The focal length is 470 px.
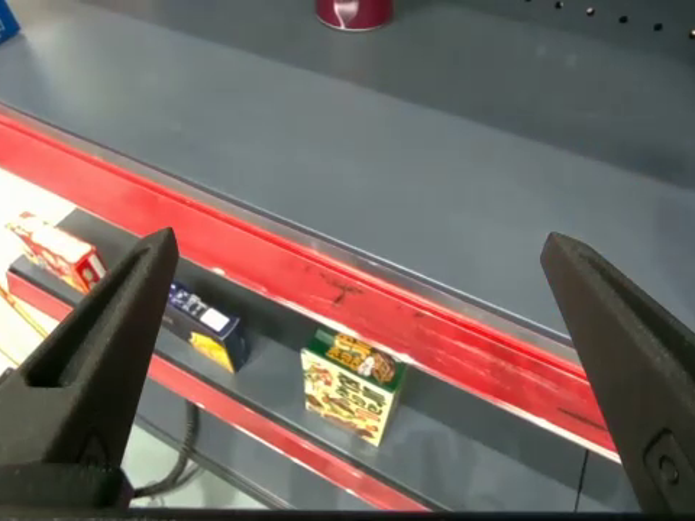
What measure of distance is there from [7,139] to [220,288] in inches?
16.05

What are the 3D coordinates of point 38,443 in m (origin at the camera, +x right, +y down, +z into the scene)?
(-0.043, 0.025, 0.065)

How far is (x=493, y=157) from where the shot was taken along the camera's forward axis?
0.313 metres

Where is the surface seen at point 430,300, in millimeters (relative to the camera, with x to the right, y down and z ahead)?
(45, 21, 256)

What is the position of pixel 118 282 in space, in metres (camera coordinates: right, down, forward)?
(-0.047, 0.005, 0.097)

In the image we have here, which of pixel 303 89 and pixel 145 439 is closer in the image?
pixel 303 89

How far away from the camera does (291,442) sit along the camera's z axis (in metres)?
0.591

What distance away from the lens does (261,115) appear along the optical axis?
0.325 metres

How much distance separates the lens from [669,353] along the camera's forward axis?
8.7cm

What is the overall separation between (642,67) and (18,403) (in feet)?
1.458

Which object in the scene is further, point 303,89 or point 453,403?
point 453,403

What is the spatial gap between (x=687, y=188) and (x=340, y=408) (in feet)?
1.289

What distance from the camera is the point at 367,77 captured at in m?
0.354

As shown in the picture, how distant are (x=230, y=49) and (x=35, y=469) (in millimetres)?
363

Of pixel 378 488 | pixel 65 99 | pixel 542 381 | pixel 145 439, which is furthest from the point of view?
pixel 145 439

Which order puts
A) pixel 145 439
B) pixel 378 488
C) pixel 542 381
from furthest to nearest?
pixel 145 439 → pixel 378 488 → pixel 542 381

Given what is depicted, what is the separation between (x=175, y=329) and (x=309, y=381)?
214 mm

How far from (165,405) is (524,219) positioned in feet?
2.787

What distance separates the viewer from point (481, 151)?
31.6cm

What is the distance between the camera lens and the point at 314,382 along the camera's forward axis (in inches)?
21.46

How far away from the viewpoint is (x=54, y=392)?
7.3 centimetres

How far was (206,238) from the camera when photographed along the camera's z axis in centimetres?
28.8

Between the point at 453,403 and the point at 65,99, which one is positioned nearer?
the point at 65,99
